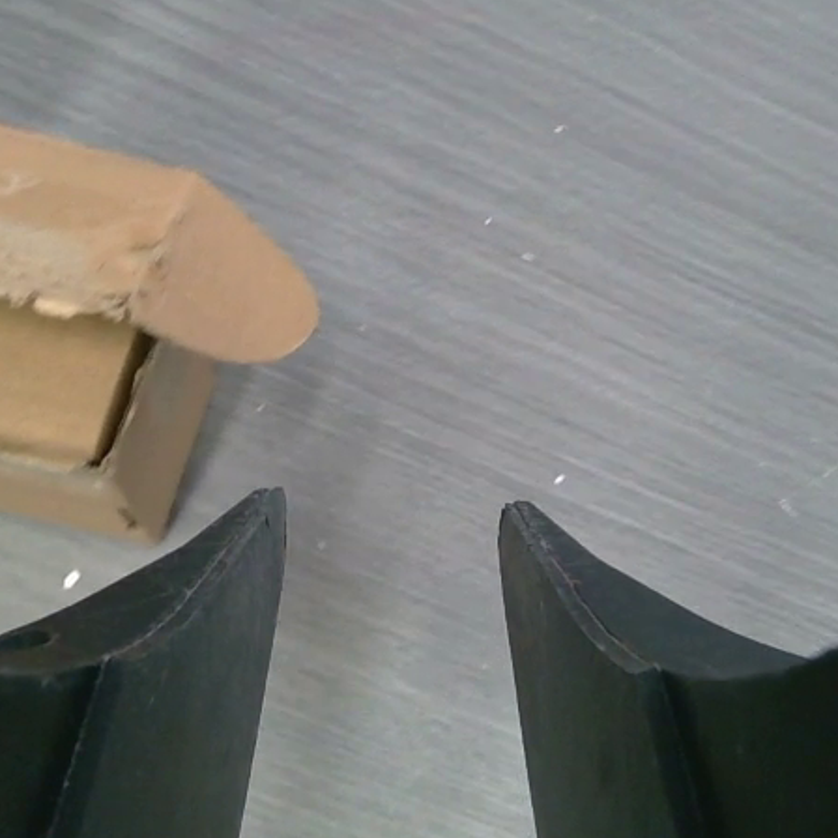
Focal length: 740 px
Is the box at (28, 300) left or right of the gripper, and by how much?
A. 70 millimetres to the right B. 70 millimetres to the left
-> B
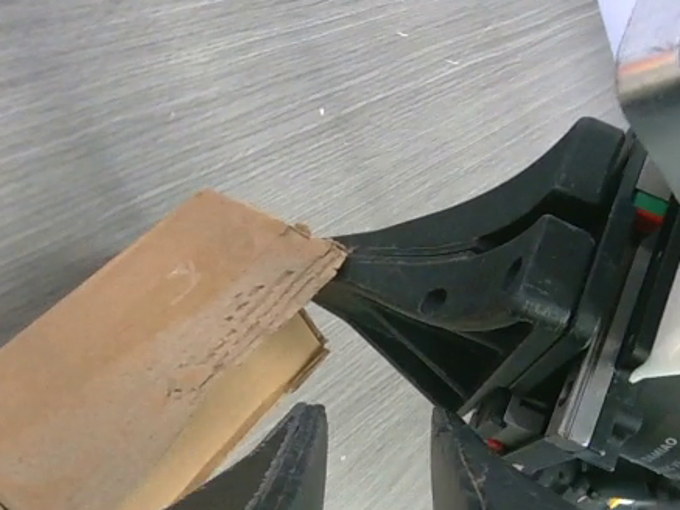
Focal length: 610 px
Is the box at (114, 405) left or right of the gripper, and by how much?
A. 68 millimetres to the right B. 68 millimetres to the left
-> B
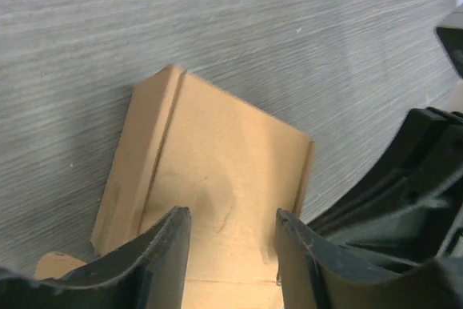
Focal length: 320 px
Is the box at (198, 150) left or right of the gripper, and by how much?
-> 17 millimetres to the left.
